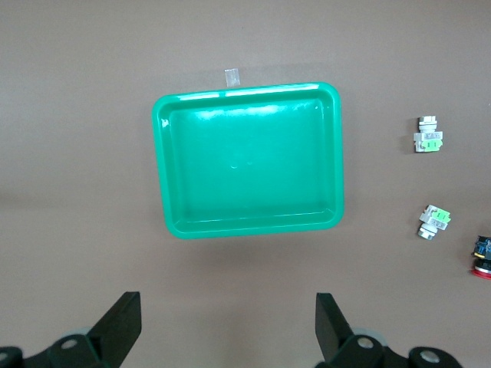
> Left or right: which way must the jaws travel to line up with the green tray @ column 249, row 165?
right
> how far in front of the tool tip is the green tray, along the approach
Use cm.
40.5
